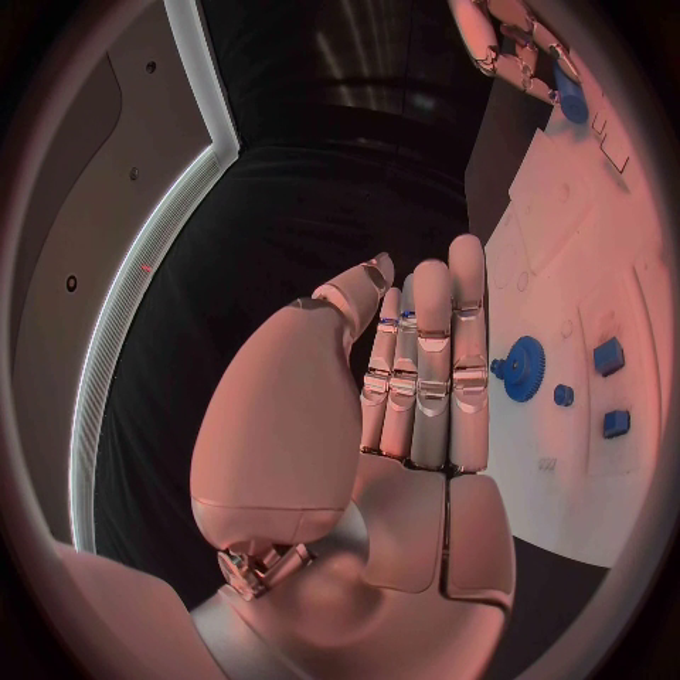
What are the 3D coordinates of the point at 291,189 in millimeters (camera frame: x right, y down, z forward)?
(-267, -636, 869)

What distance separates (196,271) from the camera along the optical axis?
0.79 metres

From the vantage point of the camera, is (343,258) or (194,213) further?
(194,213)

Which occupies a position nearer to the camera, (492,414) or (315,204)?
(492,414)

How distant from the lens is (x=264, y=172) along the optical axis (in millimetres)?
973

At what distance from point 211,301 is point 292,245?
0.40 metres

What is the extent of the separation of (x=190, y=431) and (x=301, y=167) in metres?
1.18

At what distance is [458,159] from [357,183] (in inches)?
24.42

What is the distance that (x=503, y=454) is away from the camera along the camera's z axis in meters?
0.17

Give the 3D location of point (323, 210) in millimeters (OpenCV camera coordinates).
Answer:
(-84, -469, 787)

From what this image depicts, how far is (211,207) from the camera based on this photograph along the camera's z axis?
3.147 feet

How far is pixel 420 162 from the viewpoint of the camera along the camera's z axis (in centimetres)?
88.1

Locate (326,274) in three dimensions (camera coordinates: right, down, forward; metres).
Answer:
(-0.057, -0.195, 0.679)

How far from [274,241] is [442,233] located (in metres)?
0.72

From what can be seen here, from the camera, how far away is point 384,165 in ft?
2.87

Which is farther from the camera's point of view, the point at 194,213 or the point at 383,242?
the point at 194,213

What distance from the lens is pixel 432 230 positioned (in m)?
0.72

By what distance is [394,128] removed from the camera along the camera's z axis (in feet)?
2.69

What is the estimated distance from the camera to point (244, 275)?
725 mm

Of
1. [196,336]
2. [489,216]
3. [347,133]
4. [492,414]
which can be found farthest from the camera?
[347,133]

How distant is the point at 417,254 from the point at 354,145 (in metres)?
0.80

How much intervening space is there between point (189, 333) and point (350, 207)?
83.5cm

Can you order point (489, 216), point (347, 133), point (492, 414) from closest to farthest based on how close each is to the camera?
point (492, 414) → point (489, 216) → point (347, 133)
